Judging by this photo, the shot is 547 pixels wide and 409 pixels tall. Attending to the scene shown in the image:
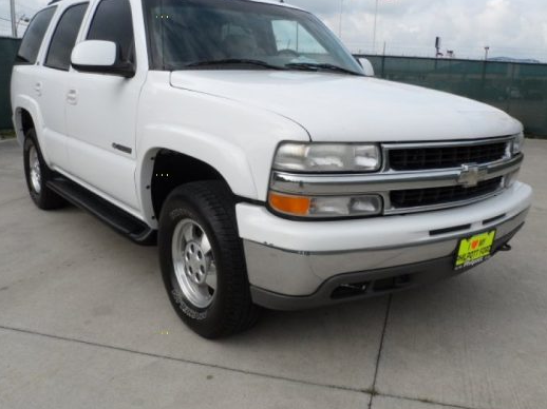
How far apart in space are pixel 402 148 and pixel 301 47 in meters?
1.81

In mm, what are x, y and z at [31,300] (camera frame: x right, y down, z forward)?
(-1546, 617, 3222)

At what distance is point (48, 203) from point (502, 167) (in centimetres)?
432

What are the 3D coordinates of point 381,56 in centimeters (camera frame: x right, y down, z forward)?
(312, -427, 1451)

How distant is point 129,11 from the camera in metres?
3.34

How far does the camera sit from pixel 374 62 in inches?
576

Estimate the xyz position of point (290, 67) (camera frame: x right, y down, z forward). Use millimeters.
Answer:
(115, -895, 3309)

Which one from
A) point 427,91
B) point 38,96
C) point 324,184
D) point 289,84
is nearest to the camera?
point 324,184

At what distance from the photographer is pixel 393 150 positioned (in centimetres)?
225

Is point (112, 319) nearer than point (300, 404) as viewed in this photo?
No

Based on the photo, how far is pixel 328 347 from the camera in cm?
276

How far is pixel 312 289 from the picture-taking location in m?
2.20

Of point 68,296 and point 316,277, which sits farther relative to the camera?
point 68,296

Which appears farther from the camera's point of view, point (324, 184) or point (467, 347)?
point (467, 347)

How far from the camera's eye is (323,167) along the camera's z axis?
2141mm

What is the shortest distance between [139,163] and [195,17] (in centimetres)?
101

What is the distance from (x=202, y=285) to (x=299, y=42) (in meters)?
2.05

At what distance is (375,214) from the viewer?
2239mm

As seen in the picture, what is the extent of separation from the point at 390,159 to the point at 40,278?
2.64 meters

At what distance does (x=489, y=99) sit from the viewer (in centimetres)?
1408

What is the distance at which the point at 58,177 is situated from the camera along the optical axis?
488 centimetres

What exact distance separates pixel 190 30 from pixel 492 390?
2.65 metres

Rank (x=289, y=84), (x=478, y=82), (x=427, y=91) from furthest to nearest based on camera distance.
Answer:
1. (x=478, y=82)
2. (x=427, y=91)
3. (x=289, y=84)
